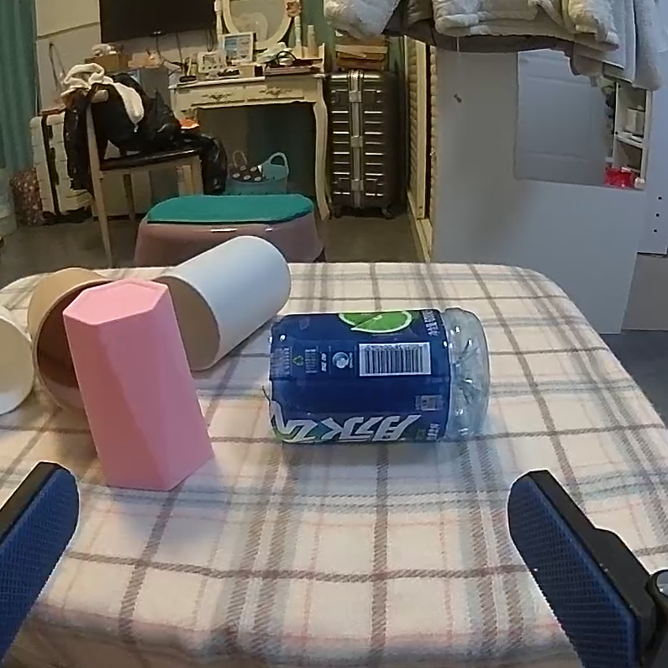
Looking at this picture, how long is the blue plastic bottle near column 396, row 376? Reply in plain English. Measured along its longest side, the blue plastic bottle near column 396, row 376 is about 10.8 cm.
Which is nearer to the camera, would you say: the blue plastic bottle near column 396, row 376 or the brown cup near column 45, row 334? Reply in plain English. Checking the blue plastic bottle near column 396, row 376 against the brown cup near column 45, row 334, the one with less depth is the blue plastic bottle.
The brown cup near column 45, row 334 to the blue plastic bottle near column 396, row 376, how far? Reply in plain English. From the brown cup near column 45, row 334 to the blue plastic bottle near column 396, row 376 it is 20.3 cm.
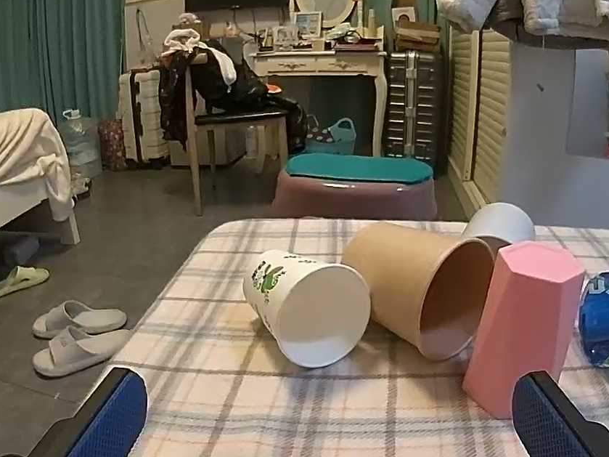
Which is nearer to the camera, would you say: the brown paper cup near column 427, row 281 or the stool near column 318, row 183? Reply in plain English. Checking the brown paper cup near column 427, row 281 against the stool near column 318, row 183, the one with less depth is the brown paper cup.
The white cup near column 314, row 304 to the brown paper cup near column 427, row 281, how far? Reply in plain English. From the white cup near column 314, row 304 to the brown paper cup near column 427, row 281 it is 7.5 cm.
